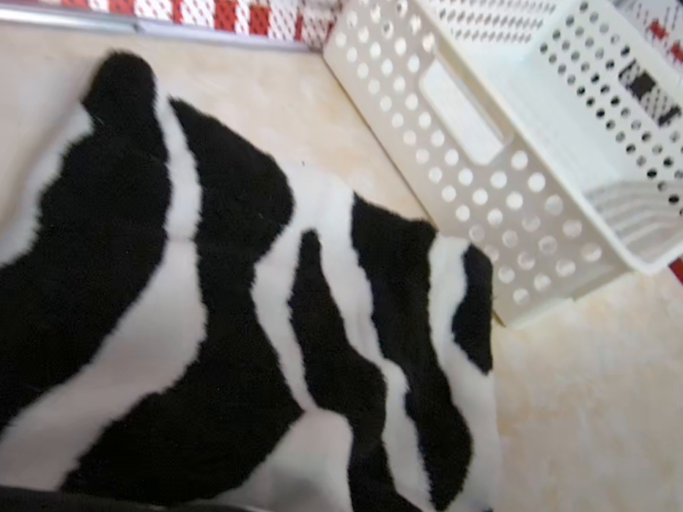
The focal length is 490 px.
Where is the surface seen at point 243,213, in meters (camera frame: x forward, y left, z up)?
(0.255, 0.052, 0.020)

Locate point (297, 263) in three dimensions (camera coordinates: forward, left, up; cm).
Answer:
(25.9, 2.5, -0.4)

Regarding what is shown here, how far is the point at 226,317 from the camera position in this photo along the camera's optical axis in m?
0.214

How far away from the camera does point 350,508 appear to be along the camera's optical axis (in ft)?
0.611

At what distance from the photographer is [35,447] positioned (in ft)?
0.450

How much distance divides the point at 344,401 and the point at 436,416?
2.32 inches

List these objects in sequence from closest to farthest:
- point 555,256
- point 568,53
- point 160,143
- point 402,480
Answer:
point 402,480 → point 160,143 → point 555,256 → point 568,53

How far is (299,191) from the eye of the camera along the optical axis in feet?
0.934

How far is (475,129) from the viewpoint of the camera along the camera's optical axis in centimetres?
33.2

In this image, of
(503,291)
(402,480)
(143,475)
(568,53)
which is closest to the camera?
(143,475)

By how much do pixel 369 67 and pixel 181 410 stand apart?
0.883 ft

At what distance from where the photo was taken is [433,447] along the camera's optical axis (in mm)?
245

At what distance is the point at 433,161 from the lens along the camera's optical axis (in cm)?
34.2

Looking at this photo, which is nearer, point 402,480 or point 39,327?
point 39,327

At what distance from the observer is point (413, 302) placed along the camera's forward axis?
29.0cm

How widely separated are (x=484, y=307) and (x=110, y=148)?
0.220m

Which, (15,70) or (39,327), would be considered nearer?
(39,327)

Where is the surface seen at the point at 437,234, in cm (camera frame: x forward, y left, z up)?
(31.8, -5.4, 1.0)

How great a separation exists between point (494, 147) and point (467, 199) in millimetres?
31

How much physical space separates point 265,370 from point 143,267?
6.7cm

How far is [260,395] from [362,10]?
267mm

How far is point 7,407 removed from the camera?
0.456 feet
